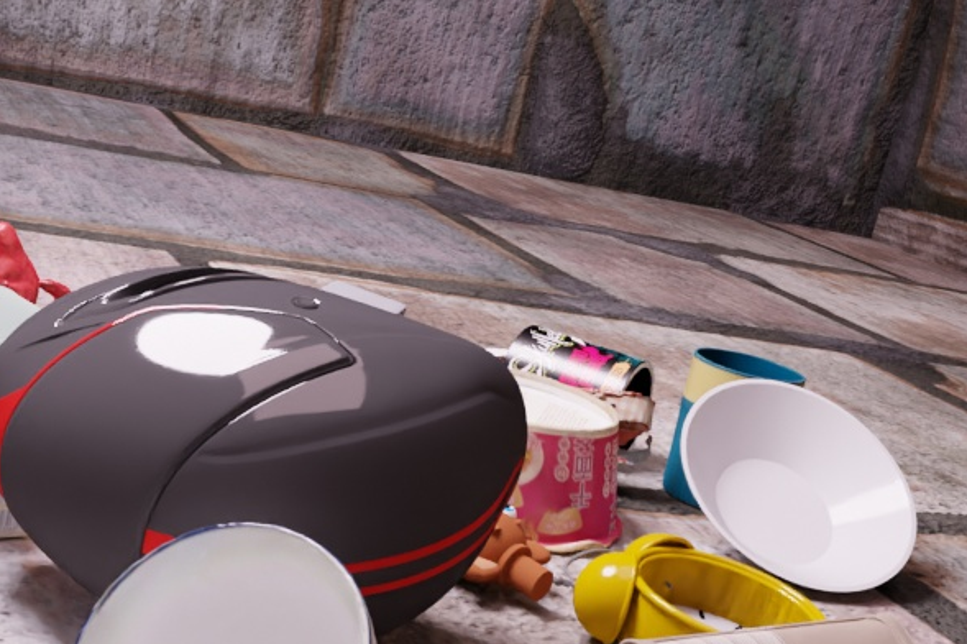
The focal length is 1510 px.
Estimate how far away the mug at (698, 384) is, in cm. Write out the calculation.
Edge pixels: (780, 363), (664, 491)
Physical size ≈ 12.7 cm
Size in pixels = √((780 - 664)² + (491 - 363)²) = 173 px
Distance from the camera = focal length × physical size / size in pixels = 1510 × 12.7 / 173 = 110.8 cm
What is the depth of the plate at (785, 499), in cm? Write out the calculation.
Edge pixels: (688, 486), (908, 486)
Physical size ≈ 14.9 cm
Size in pixels = 908 - 688 = 220 px
Distance from the camera = focal length × physical size / size in pixels = 1510 × 14.9 / 220 = 102.3 cm
